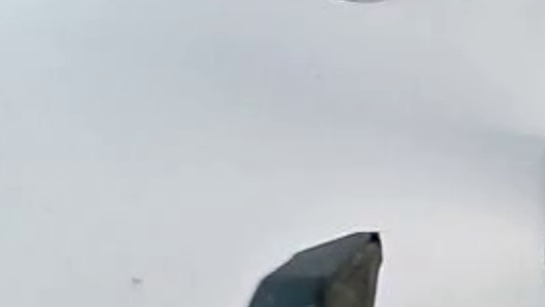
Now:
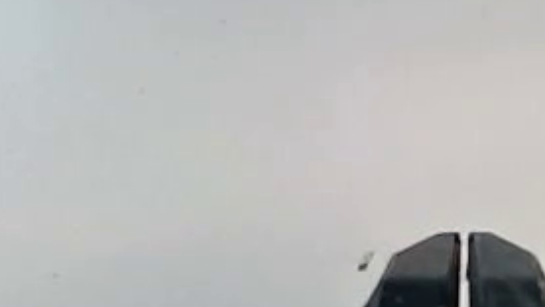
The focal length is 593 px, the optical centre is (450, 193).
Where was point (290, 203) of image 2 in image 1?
[334, 208]
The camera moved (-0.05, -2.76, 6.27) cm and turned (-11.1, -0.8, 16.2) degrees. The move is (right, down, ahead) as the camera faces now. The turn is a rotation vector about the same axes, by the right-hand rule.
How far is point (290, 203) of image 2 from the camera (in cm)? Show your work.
Same point in image 1: (334, 208)
Lens distortion: small
Without the rotation = (334, 208) rotated by (11.1, 0.8, -16.2) degrees = (334, 125)
Disparity in y = 125 - 203 = -78 px
Pixels from centre = 125 - 193 = -68 px
Depth = (focal length * move down - pixels from centre * move ahead) / disparity = (593 * (-2.76) - (-68) * 6.27) / (-78) = (-1636.68 - (-426.36)) / (-78) = -1210.32 / (-78) = 15.5 cm
